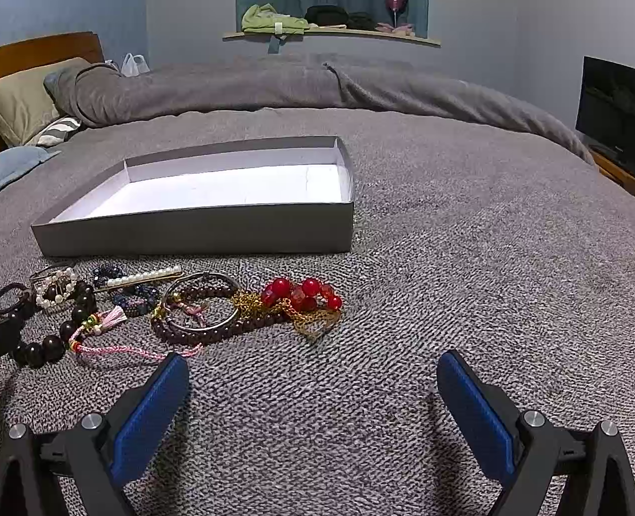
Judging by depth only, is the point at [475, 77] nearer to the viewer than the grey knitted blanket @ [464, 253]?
no
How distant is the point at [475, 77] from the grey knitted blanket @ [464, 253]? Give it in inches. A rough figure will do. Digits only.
99
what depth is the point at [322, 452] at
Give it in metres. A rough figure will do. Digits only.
0.10
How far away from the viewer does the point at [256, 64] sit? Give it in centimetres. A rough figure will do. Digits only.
105
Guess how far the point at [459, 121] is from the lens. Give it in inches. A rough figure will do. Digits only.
26
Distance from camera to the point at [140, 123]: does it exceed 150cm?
no
